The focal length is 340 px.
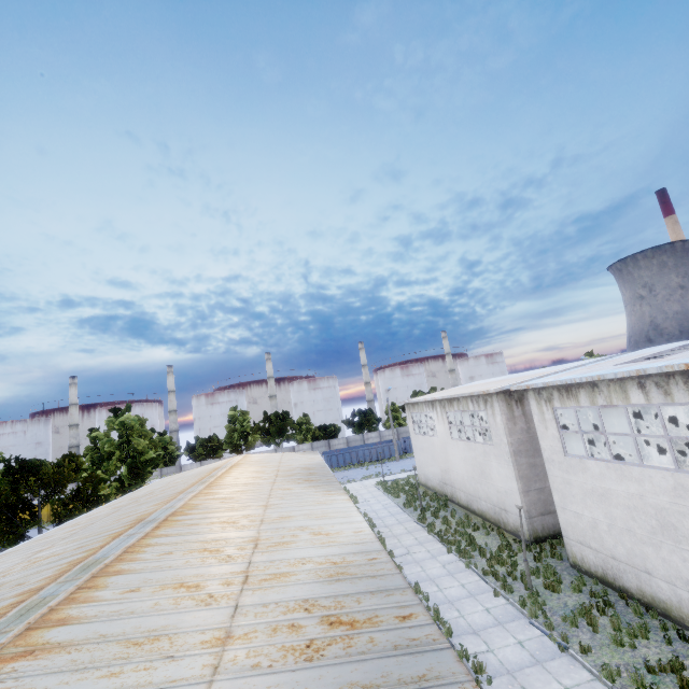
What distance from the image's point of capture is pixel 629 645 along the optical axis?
1039 cm

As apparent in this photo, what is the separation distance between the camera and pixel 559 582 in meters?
14.1

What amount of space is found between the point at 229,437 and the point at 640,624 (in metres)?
53.4

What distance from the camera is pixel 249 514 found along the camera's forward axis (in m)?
11.3

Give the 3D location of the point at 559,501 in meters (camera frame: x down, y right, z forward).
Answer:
(7.00, 9.60, 15.39)

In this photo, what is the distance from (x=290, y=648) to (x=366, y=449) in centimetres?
4774

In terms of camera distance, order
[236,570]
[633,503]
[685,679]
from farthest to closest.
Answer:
[633,503] → [685,679] → [236,570]

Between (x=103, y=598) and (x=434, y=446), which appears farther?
(x=434, y=446)

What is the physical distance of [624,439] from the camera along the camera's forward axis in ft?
54.5

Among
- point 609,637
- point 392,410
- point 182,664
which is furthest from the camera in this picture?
point 392,410

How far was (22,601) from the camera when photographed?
6.45 meters

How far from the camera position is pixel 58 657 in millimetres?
4676

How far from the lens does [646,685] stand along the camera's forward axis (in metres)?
9.12

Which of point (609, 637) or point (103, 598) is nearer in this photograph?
point (103, 598)

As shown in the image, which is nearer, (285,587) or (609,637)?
(285,587)

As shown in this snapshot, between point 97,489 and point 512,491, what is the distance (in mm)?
25610

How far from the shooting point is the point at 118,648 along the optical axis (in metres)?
4.81

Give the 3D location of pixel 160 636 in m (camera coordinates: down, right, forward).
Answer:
(4.28, -2.68, 5.04)

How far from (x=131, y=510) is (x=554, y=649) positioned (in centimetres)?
1608

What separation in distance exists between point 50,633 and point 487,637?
500 inches

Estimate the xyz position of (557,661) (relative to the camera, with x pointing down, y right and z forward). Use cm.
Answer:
(950, 637, 1032)

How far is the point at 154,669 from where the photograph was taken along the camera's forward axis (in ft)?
14.4

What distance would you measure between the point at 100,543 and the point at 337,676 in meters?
8.87
